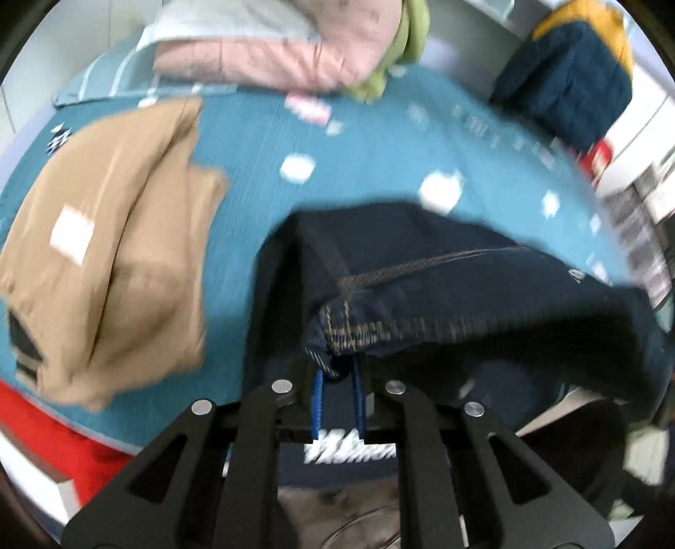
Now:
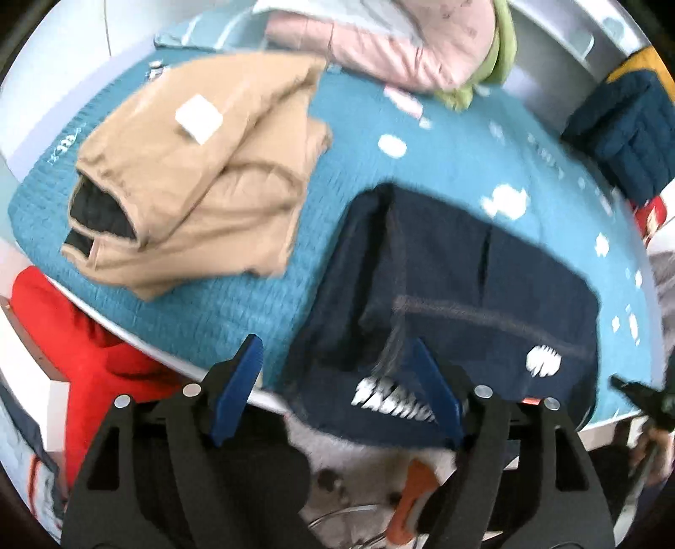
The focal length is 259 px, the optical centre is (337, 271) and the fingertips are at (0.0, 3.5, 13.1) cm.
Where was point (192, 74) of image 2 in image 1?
[72, 161]
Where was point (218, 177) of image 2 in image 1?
[109, 288]
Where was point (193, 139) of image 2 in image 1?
[74, 258]
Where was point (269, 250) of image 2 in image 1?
[181, 348]
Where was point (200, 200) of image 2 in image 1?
[102, 317]
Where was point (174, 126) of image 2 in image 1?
[54, 250]
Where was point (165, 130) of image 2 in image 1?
[49, 252]
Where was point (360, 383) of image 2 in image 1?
[307, 445]
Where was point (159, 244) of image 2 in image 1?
[85, 366]
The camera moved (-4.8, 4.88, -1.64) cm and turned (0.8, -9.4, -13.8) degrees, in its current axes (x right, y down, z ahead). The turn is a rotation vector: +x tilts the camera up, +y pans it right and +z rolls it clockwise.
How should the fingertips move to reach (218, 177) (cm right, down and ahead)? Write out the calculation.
Same point in image 1: (109, 288)
Lens distortion: noticeable, but triangulation still works here
Corrected for the turn = (109, 288) rotated by (-0.8, 9.4, 13.8) degrees = (177, 246)
Disparity in y = 246 - 177 = 69 px
Pixels from centre = 246 - 271 = -25 px
Depth = (focal length * move down - pixels from centre * move ahead) / disparity = (259 * 4.88 - (-25) * (-1.64)) / 69 = (1263.92 - 41) / 69 = 1222.92 / 69 = 17.7 cm
Right of the camera ≈ -9.3 cm
Down from the camera ≈ -7.3 cm
From the fingertips = (right, down, depth) - fingertips = (-9.3, -7.3, 17.7) - (0.0, 3.5, 13.1) = (-9.3, -10.8, 4.6) cm
If I closed now, would that point be between the fingertips? no
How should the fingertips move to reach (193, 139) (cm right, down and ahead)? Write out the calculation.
Same point in image 1: (74, 258)
Lens distortion: noticeable, but triangulation still works here
Corrected for the turn = (74, 258) rotated by (-0.8, 9.4, 13.8) degrees = (157, 214)
Disparity in y = 214 - 139 = 75 px
Pixels from centre = 214 - 271 = -57 px
Depth = (focal length * move down - pixels from centre * move ahead) / disparity = (259 * 4.88 - (-57) * (-1.64)) / 75 = (1263.92 - 93.48) / 75 = 1170.44 / 75 = 15.6 cm
Right of the camera ≈ -11.0 cm
Down from the camera ≈ -10.1 cm
From the fingertips = (right, down, depth) - fingertips = (-11.0, -10.1, 15.6) - (0.0, 3.5, 13.1) = (-11.0, -13.6, 2.5) cm
If I closed now, would that point be between the fingertips? no
